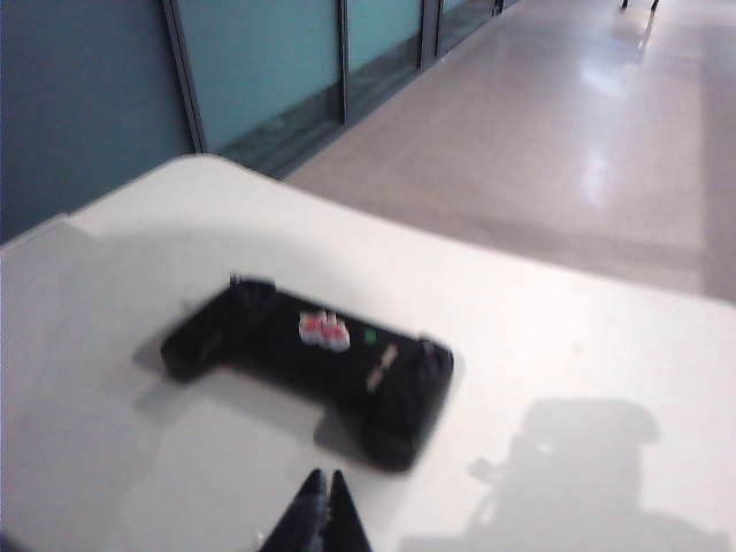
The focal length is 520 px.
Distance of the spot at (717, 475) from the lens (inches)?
14.3 in
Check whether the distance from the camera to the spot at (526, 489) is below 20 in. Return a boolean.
true
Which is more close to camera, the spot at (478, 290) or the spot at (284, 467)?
the spot at (284, 467)
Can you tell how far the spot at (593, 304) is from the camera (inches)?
19.8 in
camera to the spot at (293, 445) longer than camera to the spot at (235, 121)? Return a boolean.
false
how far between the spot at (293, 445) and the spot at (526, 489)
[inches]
6.5 in
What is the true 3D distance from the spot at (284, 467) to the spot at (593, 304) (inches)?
12.7 in
